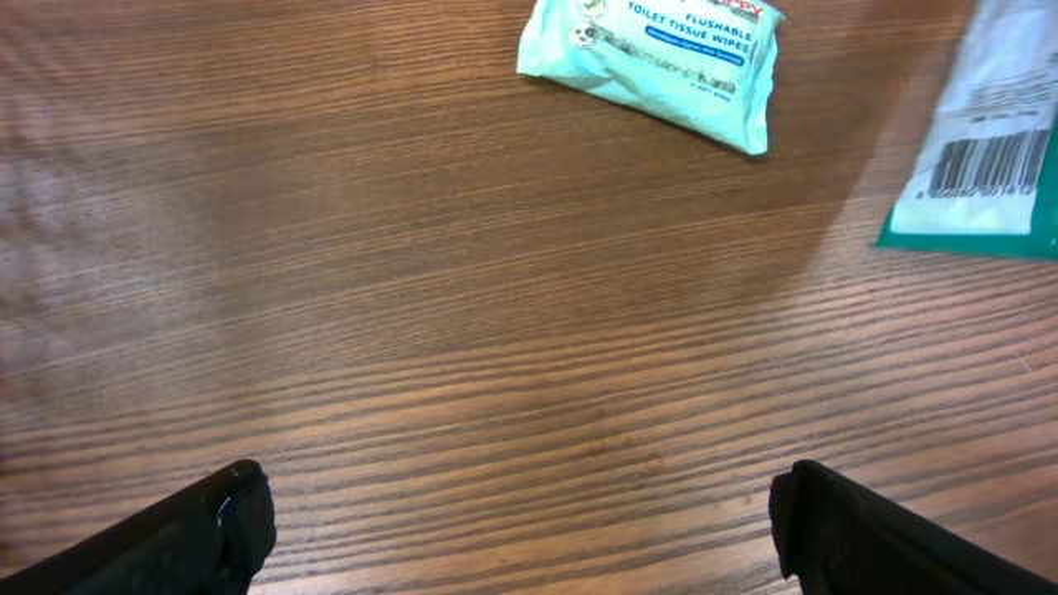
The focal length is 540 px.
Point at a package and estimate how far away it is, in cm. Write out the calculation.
Location: (670, 57)
Opposite edges: (519, 47), (770, 79)
Apparent size = √((770 − 519)² + (79 − 47)²) = 253 px
Actual size ≈ 12.3 cm
Depth = focal length × actual size / apparent size = 540 × 12.3 / 253 = 26.3 cm
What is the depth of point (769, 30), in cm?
25.5
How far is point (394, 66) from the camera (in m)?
0.258
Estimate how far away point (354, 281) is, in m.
0.250
